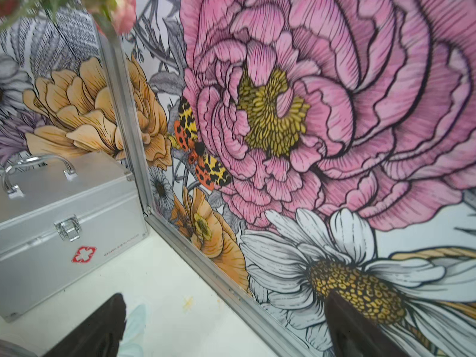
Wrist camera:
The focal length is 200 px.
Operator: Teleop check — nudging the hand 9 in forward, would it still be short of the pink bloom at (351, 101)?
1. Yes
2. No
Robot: 2
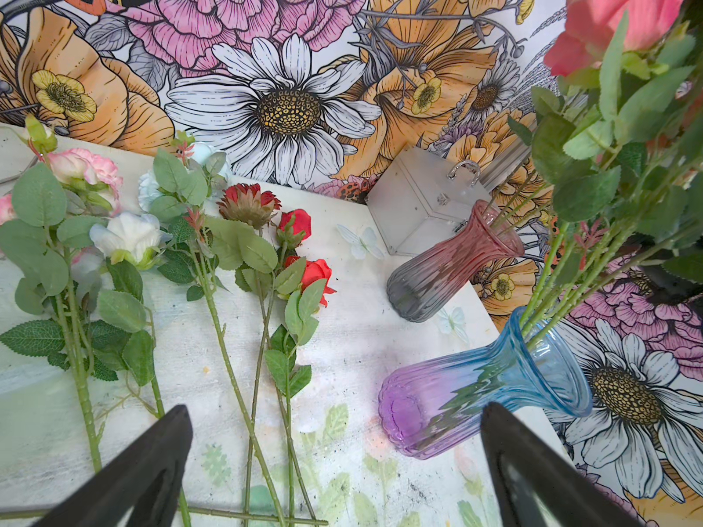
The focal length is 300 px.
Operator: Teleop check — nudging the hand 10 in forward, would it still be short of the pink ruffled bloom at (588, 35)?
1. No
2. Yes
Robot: 1
